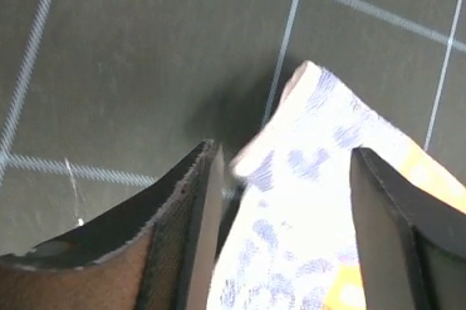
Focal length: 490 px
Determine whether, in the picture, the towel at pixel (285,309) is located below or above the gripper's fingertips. below
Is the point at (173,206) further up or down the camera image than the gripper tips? down
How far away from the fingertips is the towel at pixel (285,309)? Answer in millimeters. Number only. 119
